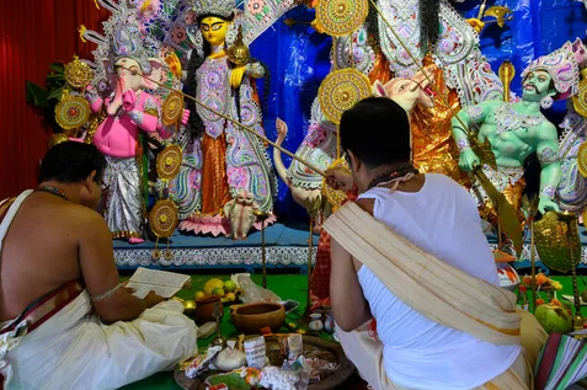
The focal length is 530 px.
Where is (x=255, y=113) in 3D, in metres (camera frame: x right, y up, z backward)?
(-0.40, 0.85, -5.51)

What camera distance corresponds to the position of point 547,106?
4594 millimetres

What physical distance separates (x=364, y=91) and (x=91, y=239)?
9.01ft

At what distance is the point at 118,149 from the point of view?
529cm

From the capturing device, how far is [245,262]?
487 cm

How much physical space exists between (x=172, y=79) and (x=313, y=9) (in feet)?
5.70

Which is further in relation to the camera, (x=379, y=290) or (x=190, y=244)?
(x=190, y=244)

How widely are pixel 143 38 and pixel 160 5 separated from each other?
0.40 metres

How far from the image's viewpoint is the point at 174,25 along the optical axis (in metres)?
5.80

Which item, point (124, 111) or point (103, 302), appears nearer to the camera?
point (103, 302)

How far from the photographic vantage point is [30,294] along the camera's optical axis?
7.05ft

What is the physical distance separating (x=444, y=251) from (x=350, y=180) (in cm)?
93

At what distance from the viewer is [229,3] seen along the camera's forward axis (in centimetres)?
539

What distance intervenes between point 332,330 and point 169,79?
3796 millimetres

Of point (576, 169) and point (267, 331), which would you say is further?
point (576, 169)

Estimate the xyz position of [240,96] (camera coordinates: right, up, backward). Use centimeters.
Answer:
(-55, 103, -549)

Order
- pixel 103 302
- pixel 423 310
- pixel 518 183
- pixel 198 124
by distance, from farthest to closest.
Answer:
pixel 198 124 → pixel 518 183 → pixel 103 302 → pixel 423 310

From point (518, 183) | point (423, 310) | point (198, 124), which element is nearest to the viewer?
point (423, 310)

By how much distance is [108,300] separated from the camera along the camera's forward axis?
2.33 metres

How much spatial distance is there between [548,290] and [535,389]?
1967mm

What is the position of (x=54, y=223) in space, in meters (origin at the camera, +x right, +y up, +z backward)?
(-0.96, -0.11, -2.15)

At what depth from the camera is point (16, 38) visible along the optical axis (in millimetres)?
5966

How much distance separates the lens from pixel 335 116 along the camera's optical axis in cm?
433
